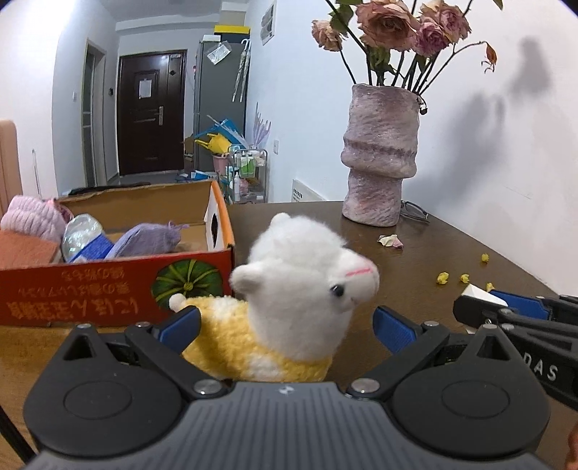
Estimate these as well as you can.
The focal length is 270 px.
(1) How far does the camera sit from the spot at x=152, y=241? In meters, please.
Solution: Somewhere near 0.224 meters.
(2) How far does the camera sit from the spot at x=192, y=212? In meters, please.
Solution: Maybe 0.399 meters.
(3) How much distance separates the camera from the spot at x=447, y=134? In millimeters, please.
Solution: Approximately 493 millimeters.
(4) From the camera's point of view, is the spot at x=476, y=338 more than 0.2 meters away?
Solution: No.
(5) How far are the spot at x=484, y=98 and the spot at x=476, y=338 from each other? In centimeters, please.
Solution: They're about 54.3 centimeters apart.
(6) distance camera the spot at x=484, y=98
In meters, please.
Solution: The spot at x=484, y=98 sits about 0.373 meters away.
